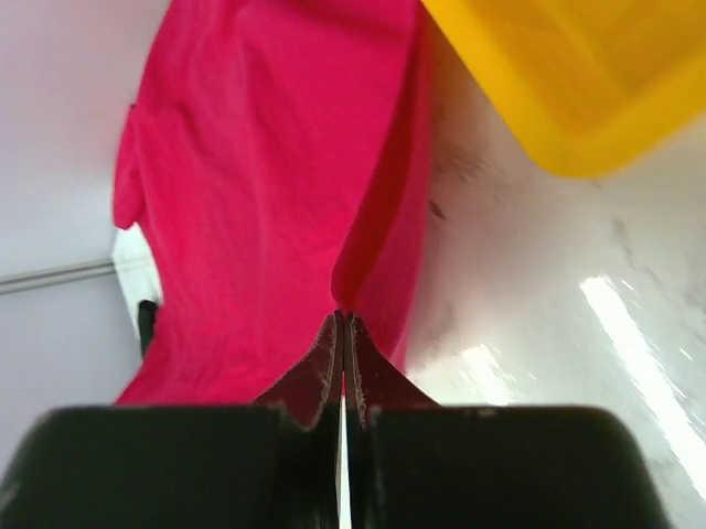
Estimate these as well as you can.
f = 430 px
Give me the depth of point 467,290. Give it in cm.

23 cm

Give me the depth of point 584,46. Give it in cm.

16 cm

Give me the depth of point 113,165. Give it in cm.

66 cm

